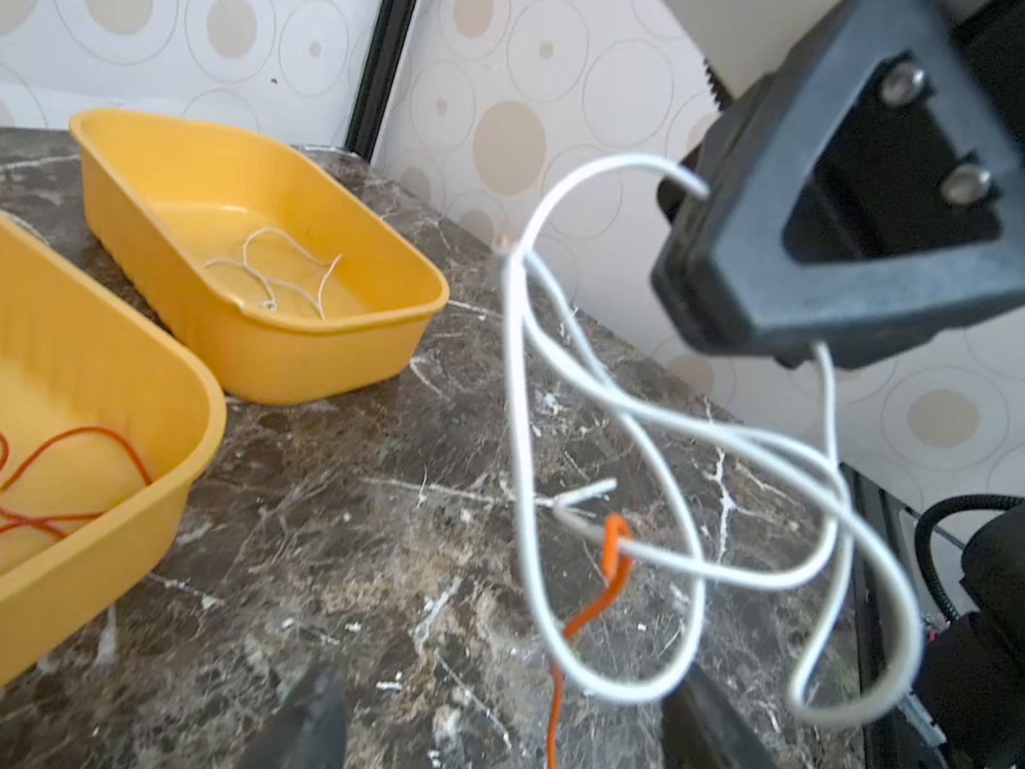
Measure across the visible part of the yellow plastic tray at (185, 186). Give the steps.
Physical size ≈ 24.6 cm
Opposite edges: (83, 113), (388, 377)
Size in pixels = √((388 − 83)² + (377 − 113)²) = 403 px
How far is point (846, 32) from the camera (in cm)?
10.3
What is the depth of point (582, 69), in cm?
64.8
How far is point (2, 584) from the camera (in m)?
0.139
